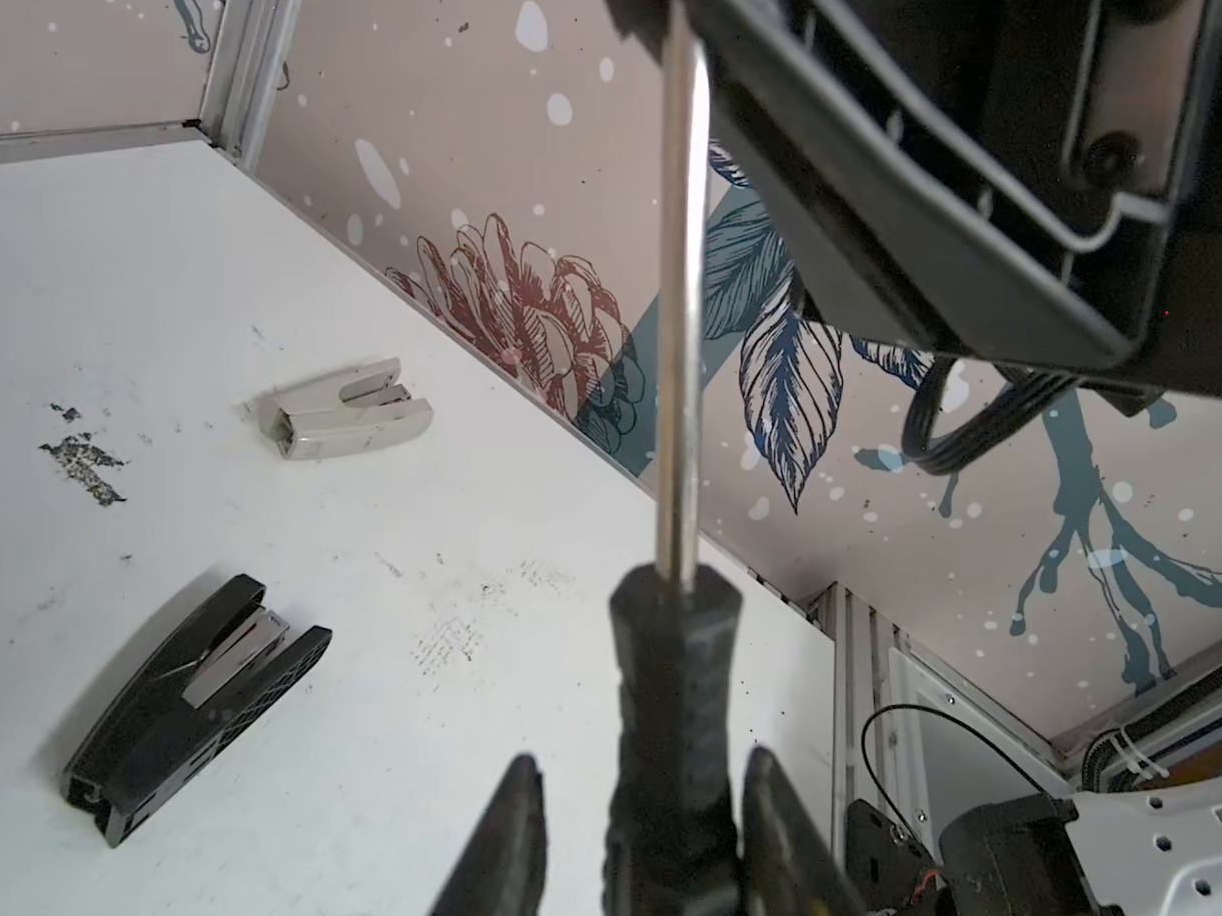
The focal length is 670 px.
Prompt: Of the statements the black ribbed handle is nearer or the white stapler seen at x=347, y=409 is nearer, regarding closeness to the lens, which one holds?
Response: the black ribbed handle is nearer

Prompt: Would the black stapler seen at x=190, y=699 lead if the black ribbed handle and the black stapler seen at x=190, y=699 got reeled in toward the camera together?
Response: no

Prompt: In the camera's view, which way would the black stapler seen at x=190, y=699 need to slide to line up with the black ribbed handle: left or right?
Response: right

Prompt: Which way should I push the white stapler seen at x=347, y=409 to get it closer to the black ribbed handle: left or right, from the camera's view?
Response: right

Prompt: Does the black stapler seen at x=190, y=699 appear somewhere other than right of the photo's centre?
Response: yes

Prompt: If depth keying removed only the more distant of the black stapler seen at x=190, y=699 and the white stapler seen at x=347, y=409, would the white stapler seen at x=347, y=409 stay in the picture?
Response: no

